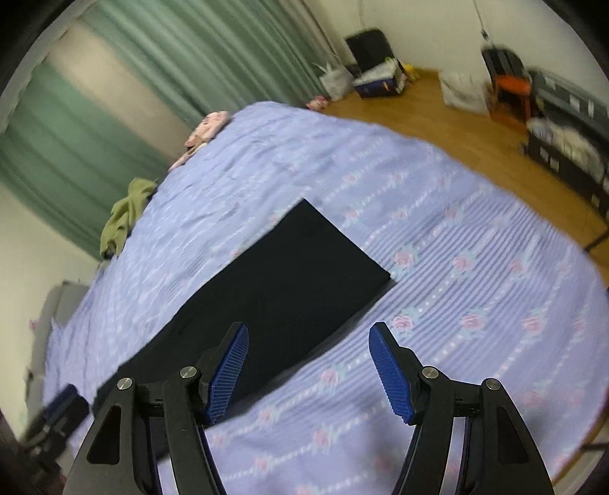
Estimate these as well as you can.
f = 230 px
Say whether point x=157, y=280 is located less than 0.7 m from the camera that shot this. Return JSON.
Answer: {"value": true}
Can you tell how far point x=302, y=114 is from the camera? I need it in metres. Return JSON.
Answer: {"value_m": 0.571}
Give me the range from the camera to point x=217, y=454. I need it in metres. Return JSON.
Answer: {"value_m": 0.199}
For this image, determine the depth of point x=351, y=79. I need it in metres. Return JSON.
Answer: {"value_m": 1.634}
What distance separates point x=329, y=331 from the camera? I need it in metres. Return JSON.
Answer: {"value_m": 0.225}
